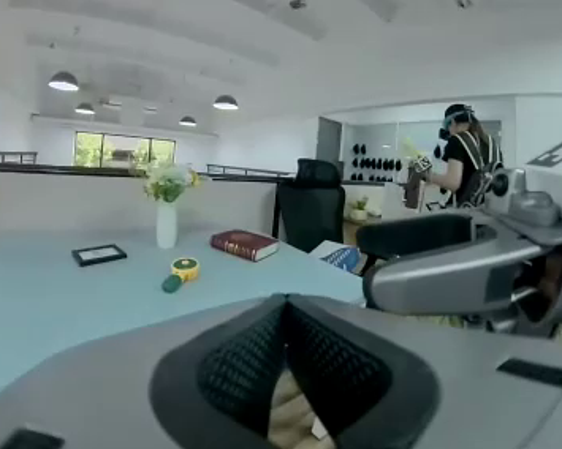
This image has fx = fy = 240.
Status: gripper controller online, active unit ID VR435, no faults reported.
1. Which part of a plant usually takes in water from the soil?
The roots
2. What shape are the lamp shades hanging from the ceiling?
The hanging lamp shades are dome-shaped.
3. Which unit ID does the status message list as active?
VR435
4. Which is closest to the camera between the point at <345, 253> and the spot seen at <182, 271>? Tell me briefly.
That's the spot seen at <182, 271>.
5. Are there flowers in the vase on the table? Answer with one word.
Yes
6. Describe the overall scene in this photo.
A gripper is seen up close in a bright white room, with a pale blue table beyond it holding a vase of flowers, a dark red book, a small dark frame and a yellow and green item. A black chair stands behind the table, and on the right a person wearing headgear and a harness stands near some robotic equipment. Dome-shaped lamps hang from the ceiling, and there are windows in the background.
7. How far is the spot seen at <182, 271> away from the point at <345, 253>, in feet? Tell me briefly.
Estimated: 3.0 ft.
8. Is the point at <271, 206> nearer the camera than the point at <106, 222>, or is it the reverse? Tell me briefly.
The point at <106, 222> is closer.
